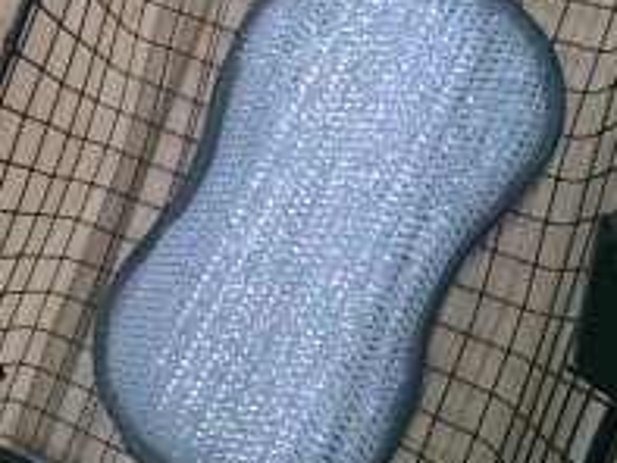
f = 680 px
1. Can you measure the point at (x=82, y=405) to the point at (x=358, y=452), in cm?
approximately 9.4 cm
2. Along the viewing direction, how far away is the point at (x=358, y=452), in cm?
approximately 19.3 cm
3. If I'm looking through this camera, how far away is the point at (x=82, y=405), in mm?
approximately 222 mm
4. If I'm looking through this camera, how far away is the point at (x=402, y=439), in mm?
approximately 197 mm
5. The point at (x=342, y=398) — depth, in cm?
approximately 19.4 cm
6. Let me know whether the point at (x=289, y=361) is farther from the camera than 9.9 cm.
yep
